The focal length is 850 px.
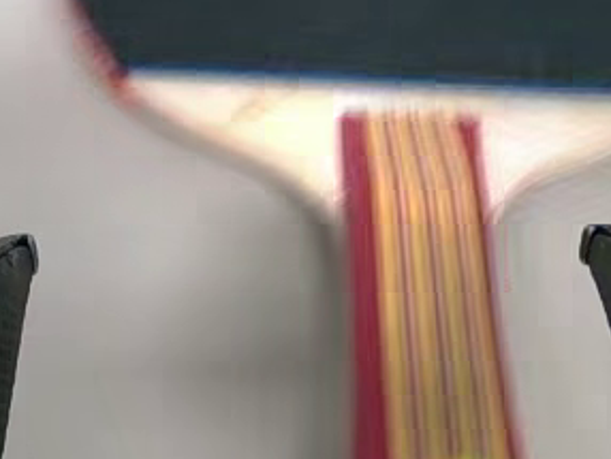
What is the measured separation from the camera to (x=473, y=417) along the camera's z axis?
0.15m

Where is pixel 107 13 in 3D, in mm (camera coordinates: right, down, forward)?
(-47, -52, 196)

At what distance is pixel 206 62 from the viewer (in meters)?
0.19

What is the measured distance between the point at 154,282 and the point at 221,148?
3.5 cm

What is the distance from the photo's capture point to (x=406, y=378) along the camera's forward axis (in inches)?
5.91

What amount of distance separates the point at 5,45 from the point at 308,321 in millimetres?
97

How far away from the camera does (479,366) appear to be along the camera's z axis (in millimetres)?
152

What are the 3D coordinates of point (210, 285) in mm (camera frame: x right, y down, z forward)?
(-20, 11, 173)

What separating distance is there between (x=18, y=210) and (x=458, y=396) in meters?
0.10

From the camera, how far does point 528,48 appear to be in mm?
207

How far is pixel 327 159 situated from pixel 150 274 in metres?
0.05

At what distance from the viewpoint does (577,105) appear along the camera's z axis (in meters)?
0.20

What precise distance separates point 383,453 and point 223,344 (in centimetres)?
4.1

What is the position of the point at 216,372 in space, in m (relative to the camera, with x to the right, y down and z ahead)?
(-0.018, 0.028, 0.165)

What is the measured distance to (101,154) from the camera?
0.604ft

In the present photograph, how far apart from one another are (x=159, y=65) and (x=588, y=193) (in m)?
0.10

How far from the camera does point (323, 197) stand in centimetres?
18.6

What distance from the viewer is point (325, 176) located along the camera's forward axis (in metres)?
0.19
